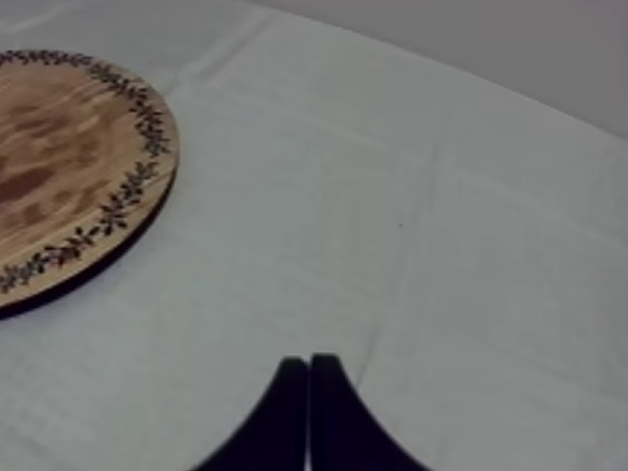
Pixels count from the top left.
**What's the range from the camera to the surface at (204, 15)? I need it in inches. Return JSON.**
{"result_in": 22.5}

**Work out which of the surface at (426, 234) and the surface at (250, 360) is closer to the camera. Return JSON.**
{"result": "surface at (250, 360)"}

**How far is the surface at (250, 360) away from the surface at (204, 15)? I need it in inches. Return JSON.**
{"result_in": 16.4}

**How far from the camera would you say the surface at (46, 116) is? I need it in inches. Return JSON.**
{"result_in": 15.7}

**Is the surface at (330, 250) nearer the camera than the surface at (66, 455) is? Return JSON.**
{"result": false}

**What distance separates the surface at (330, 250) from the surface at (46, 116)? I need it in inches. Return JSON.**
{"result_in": 9.5}

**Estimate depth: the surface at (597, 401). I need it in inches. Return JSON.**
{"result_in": 12.7}

